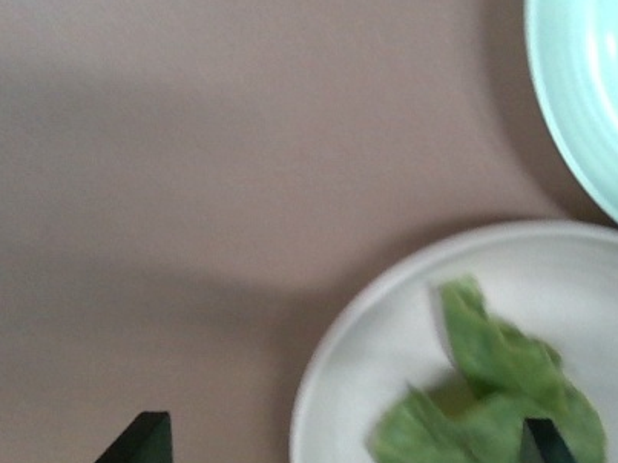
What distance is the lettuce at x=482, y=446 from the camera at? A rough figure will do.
Roughly 24 cm.
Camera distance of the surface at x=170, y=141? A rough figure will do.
25 cm or so.
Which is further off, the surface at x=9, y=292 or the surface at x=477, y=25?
It's the surface at x=9, y=292.
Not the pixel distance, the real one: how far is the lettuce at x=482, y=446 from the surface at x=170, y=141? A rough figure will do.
Around 18 cm.
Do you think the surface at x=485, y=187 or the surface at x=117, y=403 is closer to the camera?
Looks like the surface at x=485, y=187.
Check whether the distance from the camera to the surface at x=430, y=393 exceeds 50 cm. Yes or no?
no
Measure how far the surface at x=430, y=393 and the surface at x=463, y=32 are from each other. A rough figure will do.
It's about 15 cm.
